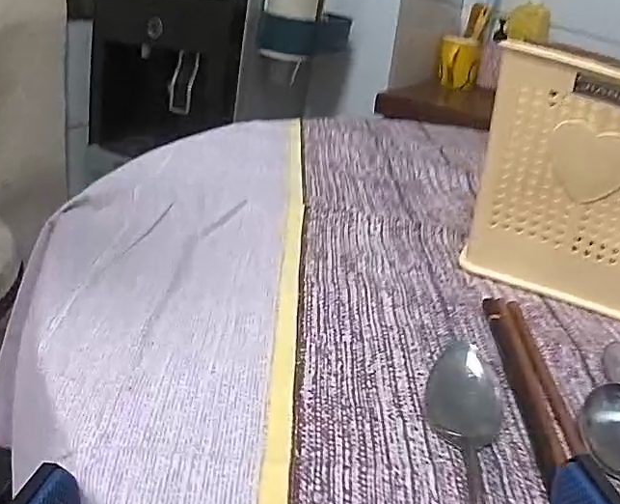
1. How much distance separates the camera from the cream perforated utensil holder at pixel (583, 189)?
33.7 cm
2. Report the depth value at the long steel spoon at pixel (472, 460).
22.7 cm
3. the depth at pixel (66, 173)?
106.2 cm
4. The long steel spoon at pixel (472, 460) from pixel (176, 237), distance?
23.7 cm
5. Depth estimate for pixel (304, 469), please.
21.4 cm
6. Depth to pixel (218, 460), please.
21.4 cm
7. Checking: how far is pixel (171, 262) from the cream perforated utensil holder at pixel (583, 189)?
25.6 cm
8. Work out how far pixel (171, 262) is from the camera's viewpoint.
34.9 cm
